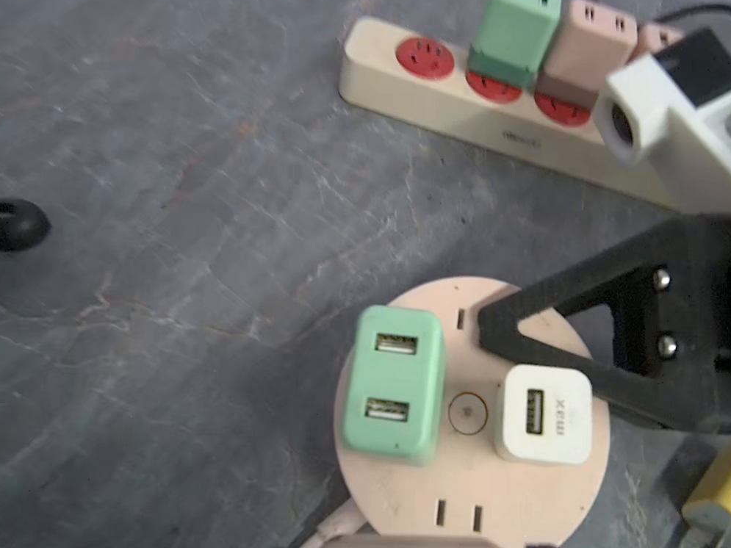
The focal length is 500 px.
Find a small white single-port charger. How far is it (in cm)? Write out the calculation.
Location: (547, 397)
Edge pixels: (498, 410), (591, 419)
Apparent size = √((591 - 498)² + (419 - 410)²) = 93 px
Actual size ≈ 2.6 cm
Depth = focal length · actual size / apparent size = 500 · 2.6 / 93 = 14.0 cm
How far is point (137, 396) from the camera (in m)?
0.203
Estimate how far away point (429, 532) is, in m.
0.163
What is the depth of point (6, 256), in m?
0.223
